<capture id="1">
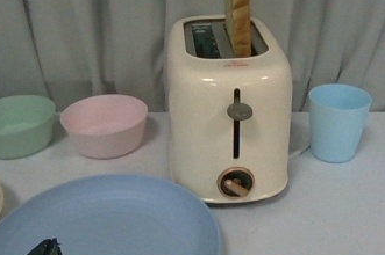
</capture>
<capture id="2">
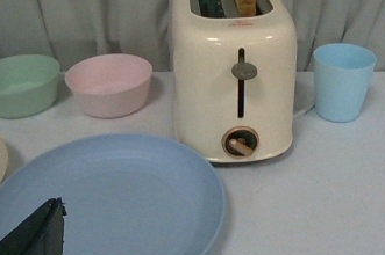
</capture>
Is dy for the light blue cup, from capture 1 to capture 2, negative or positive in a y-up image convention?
positive
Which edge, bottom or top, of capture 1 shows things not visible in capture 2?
top
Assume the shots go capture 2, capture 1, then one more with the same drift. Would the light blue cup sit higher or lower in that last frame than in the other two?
lower
